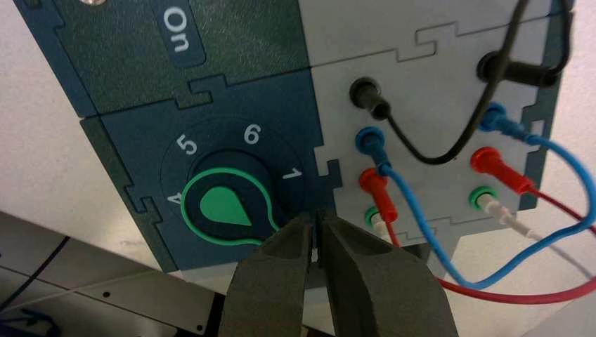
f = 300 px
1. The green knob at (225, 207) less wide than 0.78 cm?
Nope.
